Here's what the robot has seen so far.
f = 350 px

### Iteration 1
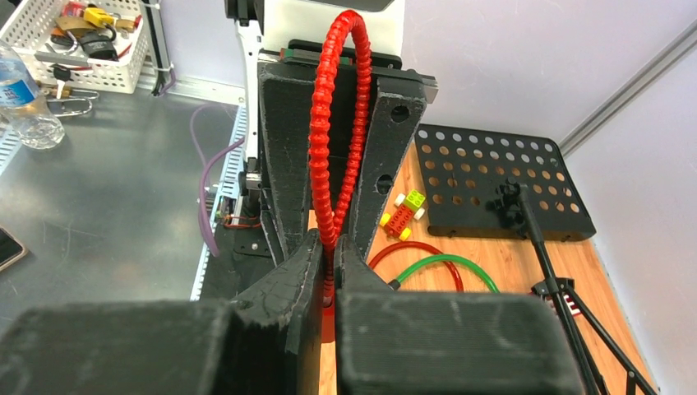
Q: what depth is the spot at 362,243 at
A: About 6.4 in
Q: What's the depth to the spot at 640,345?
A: About 27.6 in

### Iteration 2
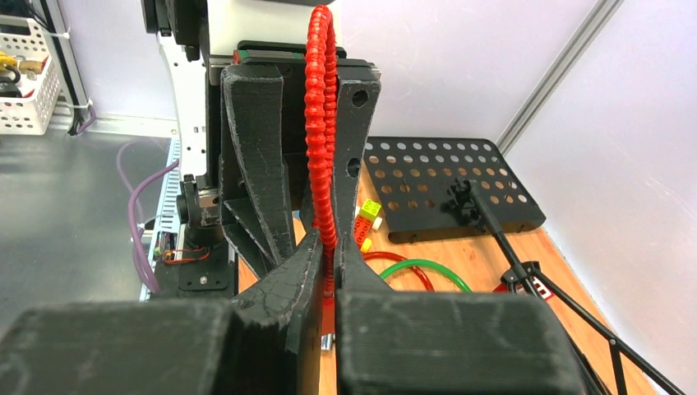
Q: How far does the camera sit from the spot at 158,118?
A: About 29.5 in
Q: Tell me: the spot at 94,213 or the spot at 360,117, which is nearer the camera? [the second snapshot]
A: The spot at 360,117
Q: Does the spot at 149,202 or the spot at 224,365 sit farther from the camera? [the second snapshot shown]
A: The spot at 149,202

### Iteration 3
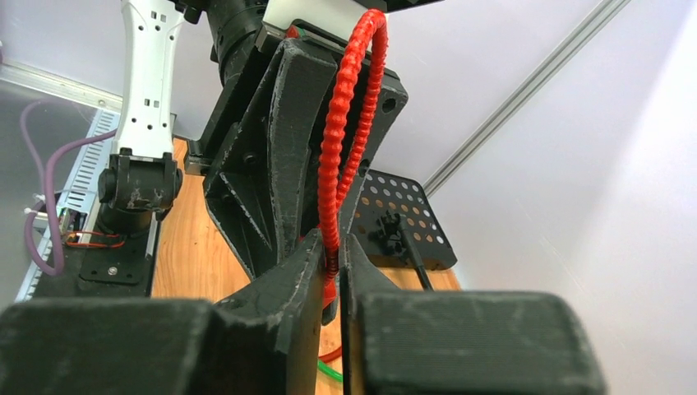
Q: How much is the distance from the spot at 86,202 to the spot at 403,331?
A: About 24.3 in
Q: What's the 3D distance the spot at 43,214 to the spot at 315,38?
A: About 20.5 in

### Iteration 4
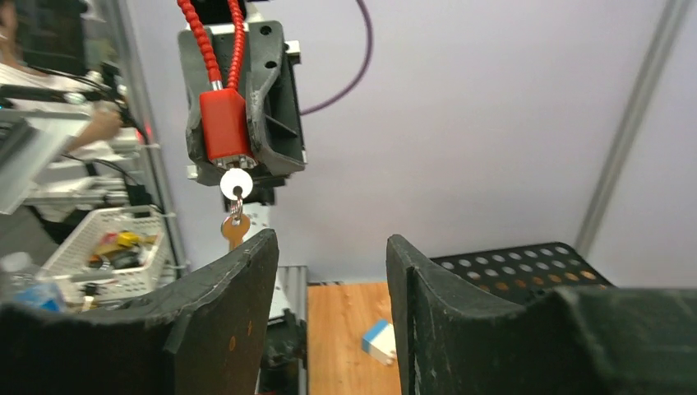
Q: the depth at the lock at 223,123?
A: About 6.0 in
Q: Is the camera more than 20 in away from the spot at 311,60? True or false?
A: True
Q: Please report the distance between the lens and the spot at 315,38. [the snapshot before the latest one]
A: About 5.6 in
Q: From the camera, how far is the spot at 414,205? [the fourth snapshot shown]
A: About 32.8 in
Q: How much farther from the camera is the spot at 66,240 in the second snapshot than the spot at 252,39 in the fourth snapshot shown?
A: 12.2 in
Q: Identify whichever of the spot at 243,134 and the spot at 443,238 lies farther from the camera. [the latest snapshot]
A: The spot at 443,238
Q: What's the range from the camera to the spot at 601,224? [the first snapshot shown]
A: About 32.4 in
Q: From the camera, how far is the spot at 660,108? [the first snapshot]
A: About 28.8 in
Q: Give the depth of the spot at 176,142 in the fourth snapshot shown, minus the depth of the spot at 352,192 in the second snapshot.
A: 21.6 in
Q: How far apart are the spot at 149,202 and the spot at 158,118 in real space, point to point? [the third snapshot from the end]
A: About 9.0 in
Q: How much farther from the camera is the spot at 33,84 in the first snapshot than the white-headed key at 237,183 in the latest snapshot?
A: 15.0 in
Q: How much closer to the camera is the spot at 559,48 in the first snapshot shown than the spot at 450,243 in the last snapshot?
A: 6.7 in
